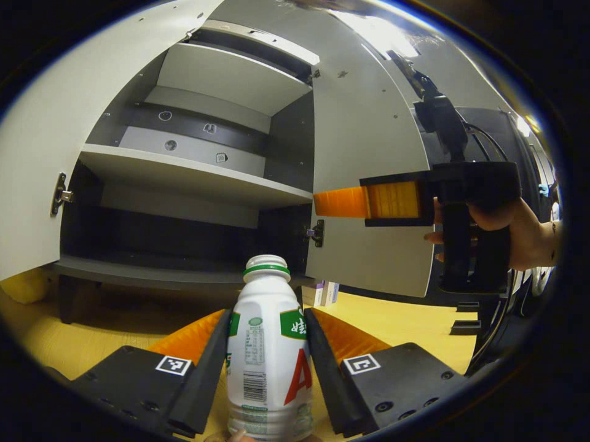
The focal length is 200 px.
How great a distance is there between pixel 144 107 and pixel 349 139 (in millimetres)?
582

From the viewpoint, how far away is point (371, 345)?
0.276ft

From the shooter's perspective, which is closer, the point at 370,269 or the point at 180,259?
the point at 370,269

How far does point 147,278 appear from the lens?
19.2cm

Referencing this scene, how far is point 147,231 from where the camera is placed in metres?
0.397

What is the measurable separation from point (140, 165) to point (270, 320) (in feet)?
0.974

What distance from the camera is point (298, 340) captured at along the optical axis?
10.2cm

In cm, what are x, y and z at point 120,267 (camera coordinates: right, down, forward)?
(-25.3, 7.9, 19.6)

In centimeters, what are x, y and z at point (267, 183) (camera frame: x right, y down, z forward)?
(-4.8, -7.7, 34.0)

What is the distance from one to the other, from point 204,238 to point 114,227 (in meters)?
0.260

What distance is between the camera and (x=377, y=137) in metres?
0.302

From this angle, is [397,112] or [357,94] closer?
[397,112]

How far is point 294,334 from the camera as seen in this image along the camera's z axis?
0.342ft

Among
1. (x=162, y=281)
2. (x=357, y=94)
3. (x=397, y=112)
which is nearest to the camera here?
(x=162, y=281)

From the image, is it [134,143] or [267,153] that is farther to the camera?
[267,153]

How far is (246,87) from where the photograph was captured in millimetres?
491

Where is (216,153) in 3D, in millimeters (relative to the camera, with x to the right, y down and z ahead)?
(-229, -234, 525)

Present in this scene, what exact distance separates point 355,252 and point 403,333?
0.256 meters

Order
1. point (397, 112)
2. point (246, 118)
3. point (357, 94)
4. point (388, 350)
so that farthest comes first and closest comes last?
point (246, 118)
point (357, 94)
point (397, 112)
point (388, 350)

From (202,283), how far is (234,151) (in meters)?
0.483

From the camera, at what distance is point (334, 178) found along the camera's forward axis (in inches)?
14.72

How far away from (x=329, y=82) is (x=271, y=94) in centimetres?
21.4

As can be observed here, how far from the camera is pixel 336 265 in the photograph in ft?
1.101
